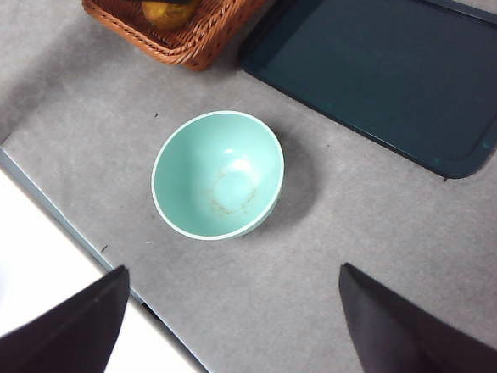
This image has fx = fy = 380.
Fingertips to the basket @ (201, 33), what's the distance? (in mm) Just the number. 314
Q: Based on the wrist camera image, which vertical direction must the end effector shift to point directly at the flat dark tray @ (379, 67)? up
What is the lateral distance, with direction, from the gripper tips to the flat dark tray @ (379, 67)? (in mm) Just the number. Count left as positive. -143
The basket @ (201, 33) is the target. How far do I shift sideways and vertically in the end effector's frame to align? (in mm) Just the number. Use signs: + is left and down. [33, -75]
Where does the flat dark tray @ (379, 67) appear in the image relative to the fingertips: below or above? above
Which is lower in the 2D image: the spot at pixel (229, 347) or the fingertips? the spot at pixel (229, 347)
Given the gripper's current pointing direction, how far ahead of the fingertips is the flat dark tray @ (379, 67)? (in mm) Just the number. 291
